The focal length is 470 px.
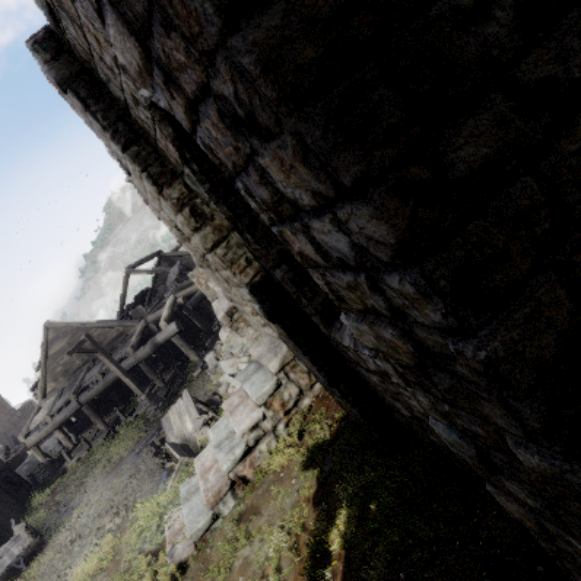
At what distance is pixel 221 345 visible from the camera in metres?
20.3

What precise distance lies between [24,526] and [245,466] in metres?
11.9

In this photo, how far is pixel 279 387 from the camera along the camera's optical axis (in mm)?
10543

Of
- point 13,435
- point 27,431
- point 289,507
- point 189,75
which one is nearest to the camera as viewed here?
point 189,75

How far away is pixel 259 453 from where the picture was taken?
10.5 meters

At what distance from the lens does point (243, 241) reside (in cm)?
609

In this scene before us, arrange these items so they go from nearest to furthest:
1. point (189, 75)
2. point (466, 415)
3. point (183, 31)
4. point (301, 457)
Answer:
point (183, 31)
point (189, 75)
point (466, 415)
point (301, 457)

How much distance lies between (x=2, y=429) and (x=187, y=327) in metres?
26.1

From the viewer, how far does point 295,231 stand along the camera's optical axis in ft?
7.90

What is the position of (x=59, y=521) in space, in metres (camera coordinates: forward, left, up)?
(18.50, 8.88, -8.90)

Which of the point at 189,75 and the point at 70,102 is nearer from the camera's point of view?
the point at 189,75

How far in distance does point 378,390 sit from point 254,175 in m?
4.65

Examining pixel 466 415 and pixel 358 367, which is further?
pixel 358 367

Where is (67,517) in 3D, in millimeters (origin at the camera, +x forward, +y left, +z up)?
(18425, 8511, -8706)

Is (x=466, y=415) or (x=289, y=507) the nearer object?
(x=466, y=415)

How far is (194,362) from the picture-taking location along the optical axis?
22512 mm

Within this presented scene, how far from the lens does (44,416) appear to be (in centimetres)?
2498

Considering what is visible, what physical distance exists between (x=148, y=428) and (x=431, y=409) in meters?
19.3

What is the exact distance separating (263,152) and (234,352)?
619 inches

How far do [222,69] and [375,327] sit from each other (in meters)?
1.46

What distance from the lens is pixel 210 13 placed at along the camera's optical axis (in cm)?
143

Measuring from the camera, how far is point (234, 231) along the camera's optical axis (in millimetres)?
6043

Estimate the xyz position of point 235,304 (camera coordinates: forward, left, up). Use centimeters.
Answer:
(1474, 169, -43)
